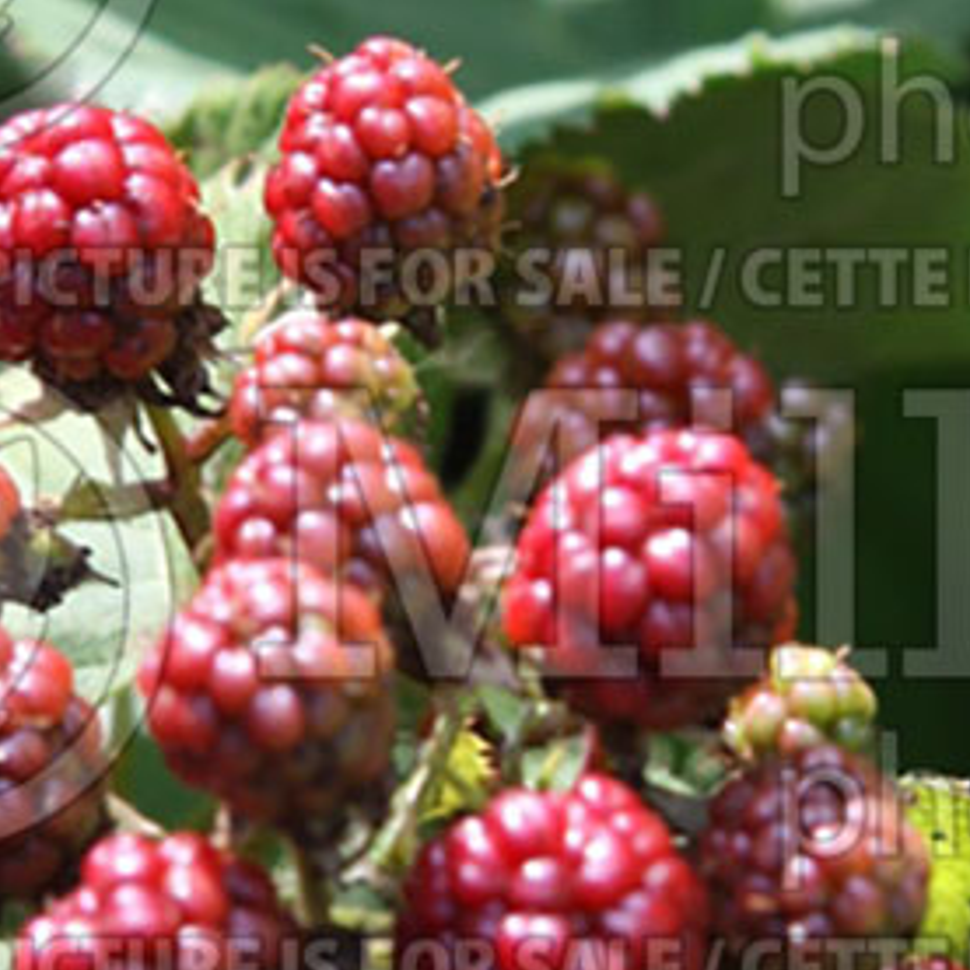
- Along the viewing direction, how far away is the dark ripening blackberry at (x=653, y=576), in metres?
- Depth: 0.296 m.
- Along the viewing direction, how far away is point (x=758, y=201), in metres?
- Depth: 0.356 m.
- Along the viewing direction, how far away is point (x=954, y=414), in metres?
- Depth: 0.385 m.
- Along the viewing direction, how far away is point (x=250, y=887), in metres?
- Depth: 0.292 m.
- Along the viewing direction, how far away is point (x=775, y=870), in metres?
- Depth: 0.292 m.
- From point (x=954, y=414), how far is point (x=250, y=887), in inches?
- 4.0 in
